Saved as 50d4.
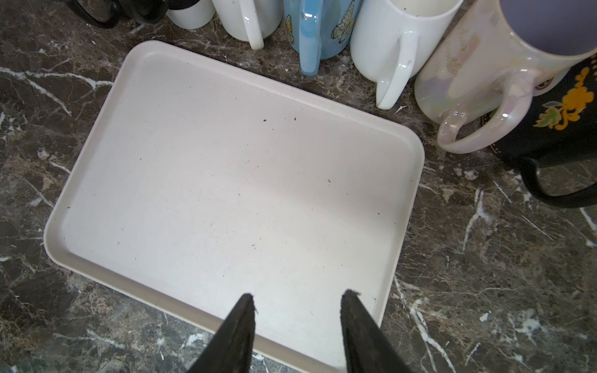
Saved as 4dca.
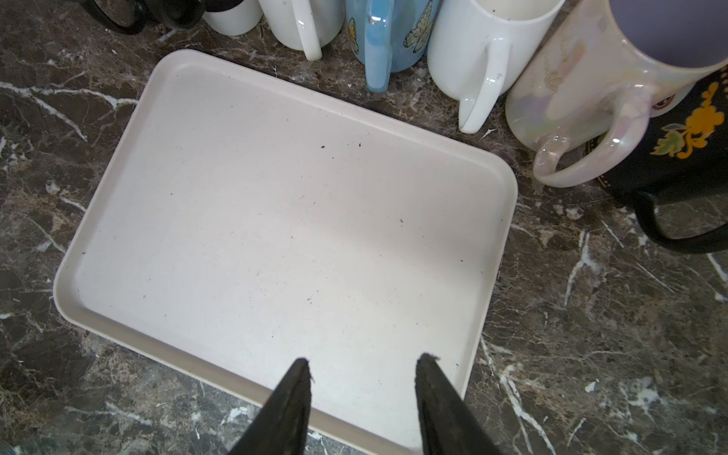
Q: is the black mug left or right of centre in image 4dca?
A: left
